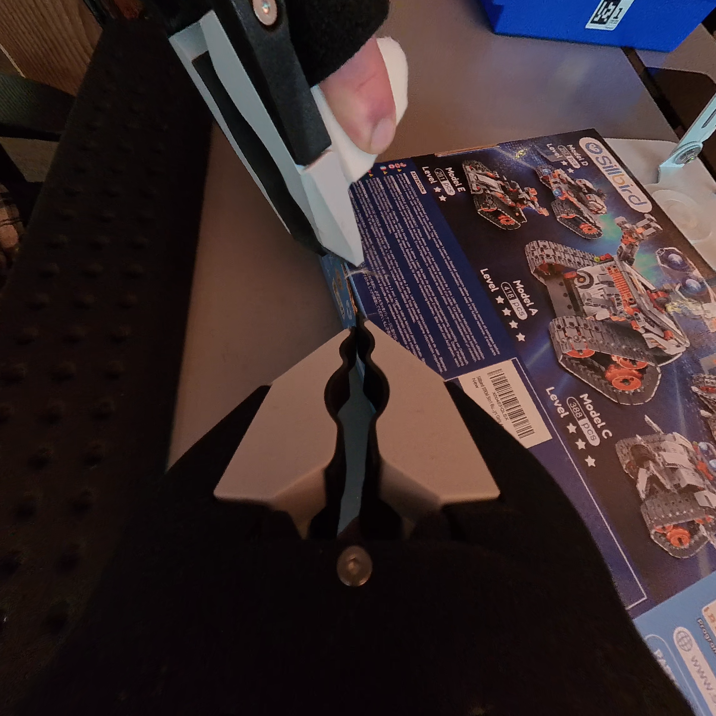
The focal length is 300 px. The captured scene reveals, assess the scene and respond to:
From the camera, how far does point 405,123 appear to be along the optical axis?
0.971 ft

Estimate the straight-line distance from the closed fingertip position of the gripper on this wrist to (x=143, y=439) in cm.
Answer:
12.9

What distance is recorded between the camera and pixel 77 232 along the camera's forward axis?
19.1 cm

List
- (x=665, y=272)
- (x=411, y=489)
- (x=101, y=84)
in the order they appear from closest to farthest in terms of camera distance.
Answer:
(x=411, y=489) < (x=665, y=272) < (x=101, y=84)

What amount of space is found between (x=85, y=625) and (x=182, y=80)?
1.197 ft

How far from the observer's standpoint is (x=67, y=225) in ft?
0.631

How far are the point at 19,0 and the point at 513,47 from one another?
662 millimetres

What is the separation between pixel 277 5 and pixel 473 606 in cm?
13.4

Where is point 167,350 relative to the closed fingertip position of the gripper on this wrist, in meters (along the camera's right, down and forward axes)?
(-0.116, 0.010, 0.030)

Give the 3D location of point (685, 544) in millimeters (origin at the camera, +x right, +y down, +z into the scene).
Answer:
(138, 79, 127)

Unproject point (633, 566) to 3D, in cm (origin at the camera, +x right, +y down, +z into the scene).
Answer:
(11.2, 8.5, 12.2)

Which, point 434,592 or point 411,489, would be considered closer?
point 434,592

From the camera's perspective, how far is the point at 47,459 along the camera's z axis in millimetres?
146

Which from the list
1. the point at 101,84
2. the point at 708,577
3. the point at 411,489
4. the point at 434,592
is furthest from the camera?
the point at 101,84

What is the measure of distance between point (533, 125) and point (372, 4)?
1.064ft

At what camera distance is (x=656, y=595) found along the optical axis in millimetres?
119

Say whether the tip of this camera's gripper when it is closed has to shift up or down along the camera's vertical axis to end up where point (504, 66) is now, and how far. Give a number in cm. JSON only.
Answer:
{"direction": "up", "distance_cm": 32.7}

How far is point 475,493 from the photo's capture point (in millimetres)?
65

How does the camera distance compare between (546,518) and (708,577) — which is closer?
(546,518)

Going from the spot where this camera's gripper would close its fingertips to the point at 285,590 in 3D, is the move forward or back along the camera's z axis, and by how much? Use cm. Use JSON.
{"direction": "back", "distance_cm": 10.6}

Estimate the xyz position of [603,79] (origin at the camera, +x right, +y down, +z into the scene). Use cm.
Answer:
(30.0, -34.0, 36.7)

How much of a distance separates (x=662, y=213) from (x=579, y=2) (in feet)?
1.178

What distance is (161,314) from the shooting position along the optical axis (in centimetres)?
18.5

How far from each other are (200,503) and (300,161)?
4.27 inches

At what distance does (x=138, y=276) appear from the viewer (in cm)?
18.7

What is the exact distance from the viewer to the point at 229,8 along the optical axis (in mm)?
72

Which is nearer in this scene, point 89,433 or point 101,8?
point 89,433
